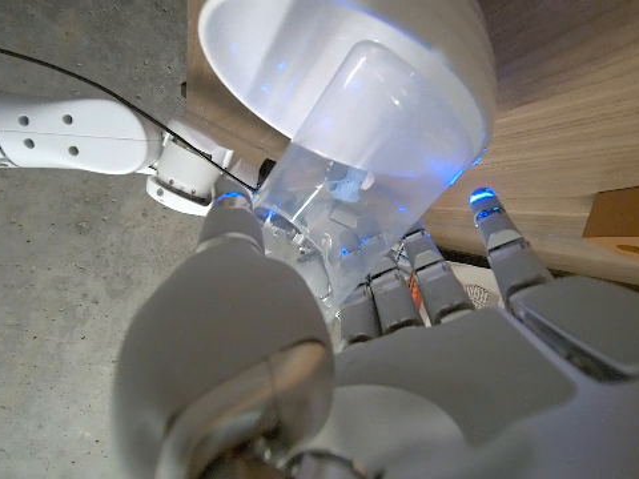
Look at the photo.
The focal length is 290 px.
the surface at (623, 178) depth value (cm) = 22.0
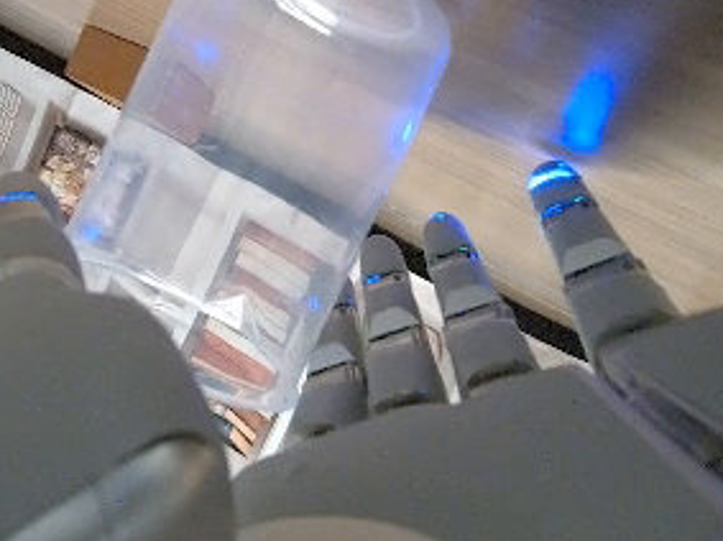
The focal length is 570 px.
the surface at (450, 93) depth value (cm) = 18.8
